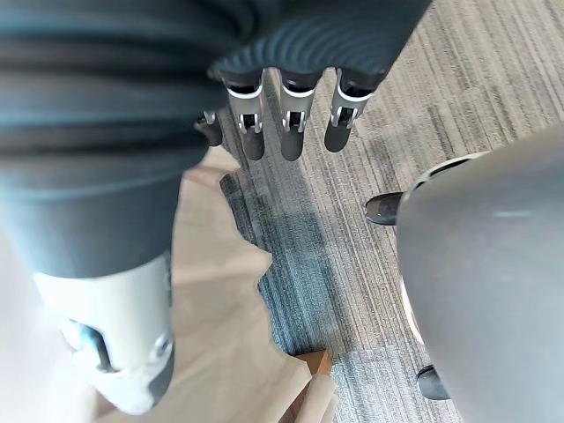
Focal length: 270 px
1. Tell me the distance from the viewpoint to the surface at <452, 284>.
13.4 centimetres
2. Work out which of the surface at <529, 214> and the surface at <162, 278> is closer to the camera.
the surface at <162, 278>
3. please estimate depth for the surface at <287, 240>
60.5 centimetres
